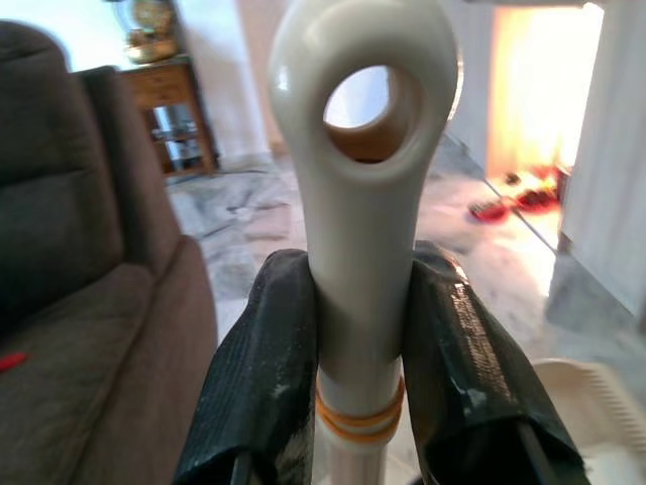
(1) What's the depth of the point at (451, 41) in this frame (centimetres)?
Solution: 6.4 centimeters.
(2) Along the viewing direction, how far away is the cream broom handle @ (359, 232) (centimetres)?
Solution: 7.0 centimeters.
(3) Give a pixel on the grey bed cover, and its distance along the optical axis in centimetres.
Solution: No grey bed cover in view, so I can't say.
(4) camera to the point at (463, 285) distance pls
I need it in centimetres.
Solution: 7.6 centimeters.
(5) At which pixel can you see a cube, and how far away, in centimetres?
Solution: I can't see the cube here.
